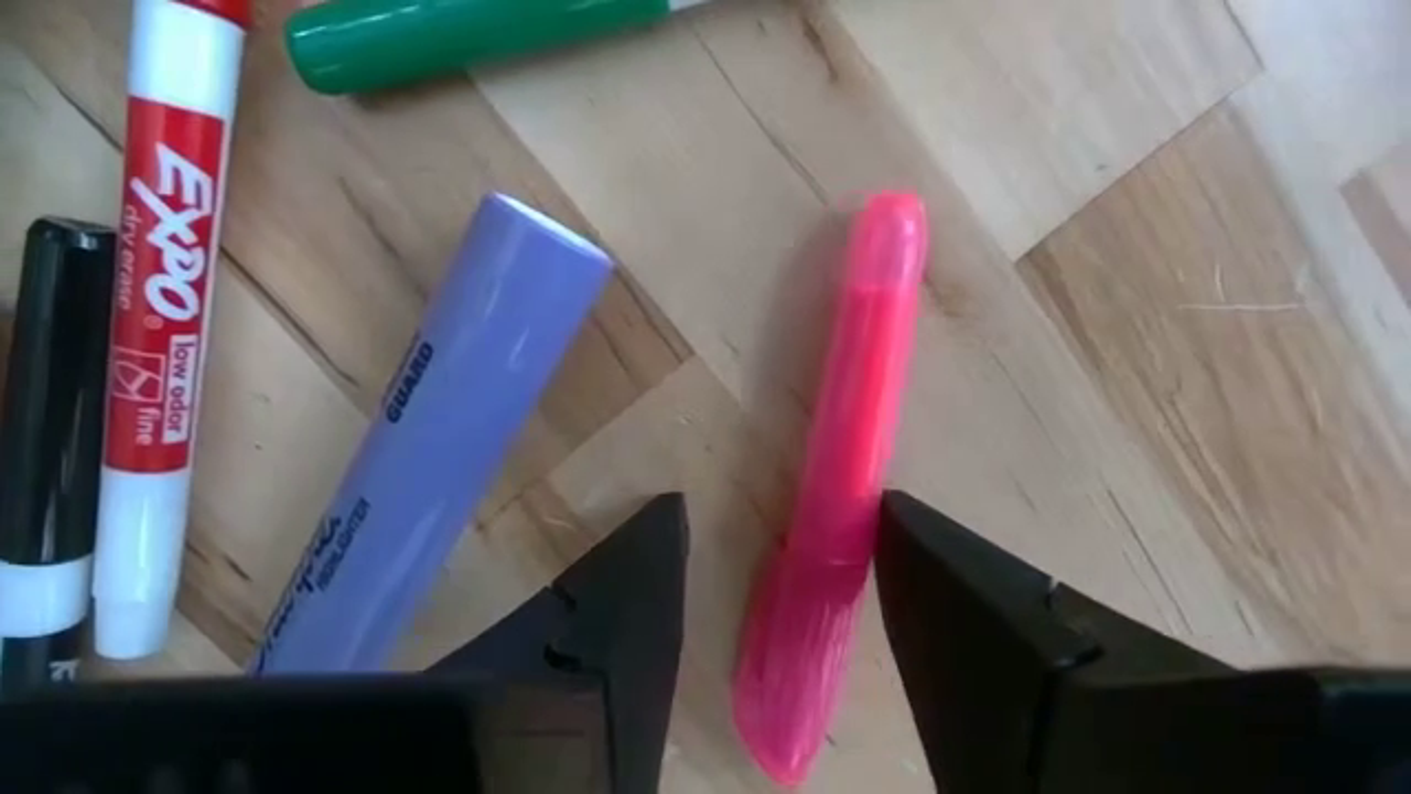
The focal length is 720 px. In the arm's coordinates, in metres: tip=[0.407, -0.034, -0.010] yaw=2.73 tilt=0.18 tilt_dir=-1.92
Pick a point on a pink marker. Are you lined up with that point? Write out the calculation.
Pink marker: pixel (849, 420)
Going straight down, the gripper lands at: (788, 520)
Gap right in the picture ≈ 0.008 m
Gap up in the picture ≈ 0.018 m
Picture right, in the arm's axes = (cos(yaw), sin(yaw)) = (cos(2.73), sin(2.73)) = (-0.916, 0.400)
Picture up, in the arm's axes = (-sin(yaw), cos(yaw)) = (-0.400, -0.916)
Move = gap right × picture right + gap up × picture up = 0.008 × (-0.916, 0.400) + 0.018 × (-0.400, -0.916) = (-0.015, -0.013) m
New position = tip + move = (0.407, -0.034) + (-0.015, -0.013) = (0.392, -0.047) m
Distance to move = √((-0.015)² + (-0.013)²) = 0.01985 m
Lined up (within 0.02 m)? 0.01985 < 0.02, so yes
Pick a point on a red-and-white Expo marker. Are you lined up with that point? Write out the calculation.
Red-and-white Expo marker: pixel (162, 287)
Going straight down, the gripper lands at: (788, 520)
Gap right in the picture ≈ -0.082 m
Gap up in the picture ≈ 0.035 m
Picture right, in the arm's axes = (cos(yaw), sin(yaw)) = (cos(2.73), sin(2.73)) = (-0.916, 0.400)
Picture up, in the arm's axes = (-sin(yaw), cos(yaw)) = (-0.400, -0.916)
Move = gap right × picture right + gap up × picture up = -0.082 × (-0.916, 0.400) + 0.035 × (-0.400, -0.916) = (0.061, -0.065) m
New position = tip + move = (0.407, -0.034) + (0.061, -0.065) = (0.468, -0.099) m
Distance to move = √(0.061² + (-0.065)²) = 0.089 m
Lined up (within 0.02 m)? 0.089 ≥ 0.02, so no
